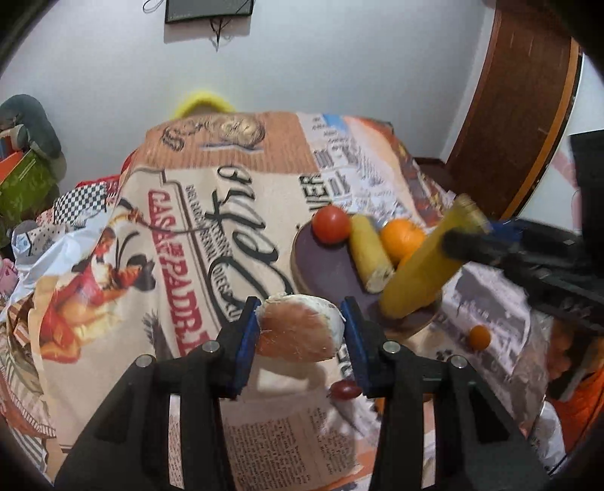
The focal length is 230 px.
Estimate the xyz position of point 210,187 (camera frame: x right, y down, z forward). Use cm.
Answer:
(-14.0, -8.5, 32.6)

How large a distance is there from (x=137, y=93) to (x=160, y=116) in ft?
0.627

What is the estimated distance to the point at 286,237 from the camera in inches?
11.97

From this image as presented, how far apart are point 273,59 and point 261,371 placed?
1268 mm

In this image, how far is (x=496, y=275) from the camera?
11.96 inches

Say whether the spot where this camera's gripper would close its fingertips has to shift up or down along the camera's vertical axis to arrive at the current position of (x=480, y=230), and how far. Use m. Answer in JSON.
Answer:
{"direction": "up", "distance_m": 0.042}

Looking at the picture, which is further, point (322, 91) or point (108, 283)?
point (322, 91)

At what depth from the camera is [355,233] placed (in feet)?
0.928

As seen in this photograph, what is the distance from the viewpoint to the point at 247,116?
474 millimetres

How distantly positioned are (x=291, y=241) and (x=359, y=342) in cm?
22.5

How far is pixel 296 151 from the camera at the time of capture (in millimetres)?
440

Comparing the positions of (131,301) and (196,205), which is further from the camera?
(196,205)

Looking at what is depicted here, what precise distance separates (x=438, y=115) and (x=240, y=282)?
2.088m

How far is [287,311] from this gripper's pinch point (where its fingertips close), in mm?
32

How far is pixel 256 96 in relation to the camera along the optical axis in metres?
1.029

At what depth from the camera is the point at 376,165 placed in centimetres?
43.5

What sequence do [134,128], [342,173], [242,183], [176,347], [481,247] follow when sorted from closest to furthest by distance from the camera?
[481,247], [176,347], [242,183], [342,173], [134,128]

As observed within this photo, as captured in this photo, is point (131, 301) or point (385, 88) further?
point (385, 88)

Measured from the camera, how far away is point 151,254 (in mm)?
229

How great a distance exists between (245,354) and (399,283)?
0.138 meters

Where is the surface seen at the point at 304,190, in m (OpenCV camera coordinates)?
(0.003, -0.087, 0.377)

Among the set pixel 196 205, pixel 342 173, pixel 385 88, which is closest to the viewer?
pixel 196 205

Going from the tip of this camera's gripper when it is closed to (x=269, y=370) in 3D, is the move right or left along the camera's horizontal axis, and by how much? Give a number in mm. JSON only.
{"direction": "left", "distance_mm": 30}

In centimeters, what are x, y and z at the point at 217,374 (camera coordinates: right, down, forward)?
(-2.9, 4.4, 6.5)

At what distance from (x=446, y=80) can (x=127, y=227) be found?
6.982 ft

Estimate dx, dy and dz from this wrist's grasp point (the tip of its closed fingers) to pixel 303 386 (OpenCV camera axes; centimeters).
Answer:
(0.1, 9.3, 4.8)

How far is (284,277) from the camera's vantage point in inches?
10.04
